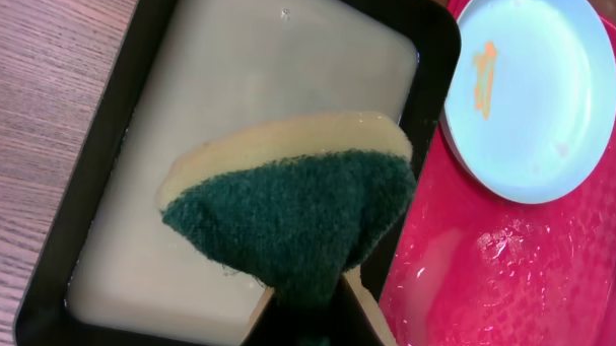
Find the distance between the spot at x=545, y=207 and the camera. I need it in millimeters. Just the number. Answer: 296
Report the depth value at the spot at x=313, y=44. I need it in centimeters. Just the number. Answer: 23
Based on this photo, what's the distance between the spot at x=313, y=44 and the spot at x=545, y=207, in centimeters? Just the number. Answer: 26
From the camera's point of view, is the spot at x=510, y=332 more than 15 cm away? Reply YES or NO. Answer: YES
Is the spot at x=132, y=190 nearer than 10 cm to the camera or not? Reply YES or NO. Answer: NO
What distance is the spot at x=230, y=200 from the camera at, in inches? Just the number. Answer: 3
